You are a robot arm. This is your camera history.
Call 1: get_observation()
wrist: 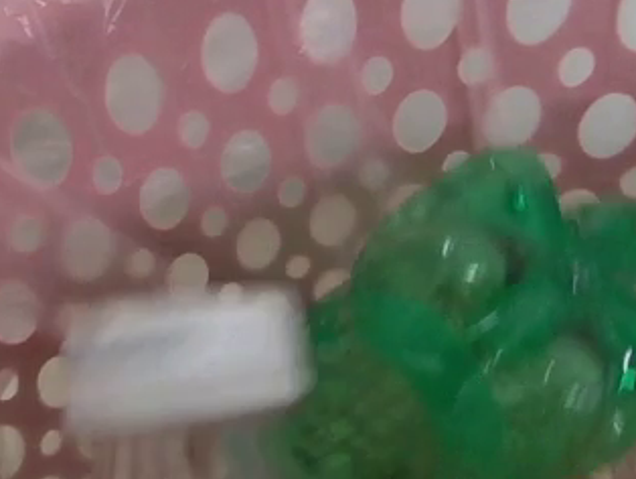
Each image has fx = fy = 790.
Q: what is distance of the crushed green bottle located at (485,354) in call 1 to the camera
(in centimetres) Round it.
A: I'd say 14 cm.
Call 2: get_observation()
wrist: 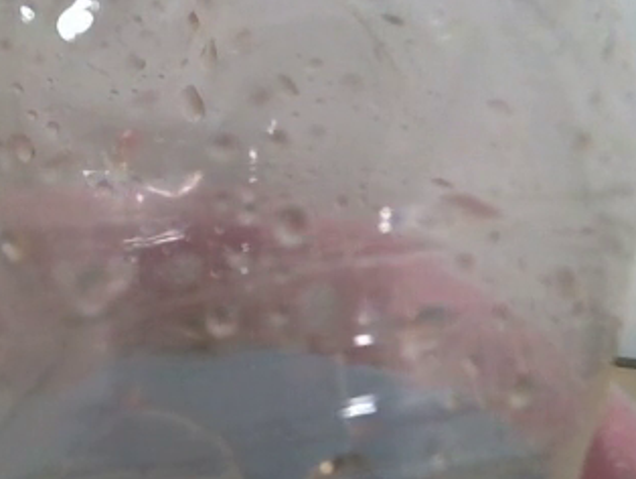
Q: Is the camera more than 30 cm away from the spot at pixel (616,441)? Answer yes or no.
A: No.
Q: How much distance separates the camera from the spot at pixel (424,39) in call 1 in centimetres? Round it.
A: The spot at pixel (424,39) in call 1 sits about 17 cm away.
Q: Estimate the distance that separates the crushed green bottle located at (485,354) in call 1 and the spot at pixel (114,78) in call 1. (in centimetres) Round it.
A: approx 8 cm
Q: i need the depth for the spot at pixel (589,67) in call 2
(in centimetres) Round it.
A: Looks like 40 cm.
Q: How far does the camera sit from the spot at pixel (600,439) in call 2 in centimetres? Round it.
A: About 21 cm.
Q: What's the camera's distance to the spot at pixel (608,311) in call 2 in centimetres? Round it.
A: It's 53 cm away.
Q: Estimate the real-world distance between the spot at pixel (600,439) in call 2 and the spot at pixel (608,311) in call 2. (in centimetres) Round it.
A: Around 33 cm.
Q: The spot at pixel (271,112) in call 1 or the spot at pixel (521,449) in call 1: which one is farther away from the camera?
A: It's the spot at pixel (271,112) in call 1.
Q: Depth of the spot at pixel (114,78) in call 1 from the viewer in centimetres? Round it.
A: Somewhere near 14 cm.
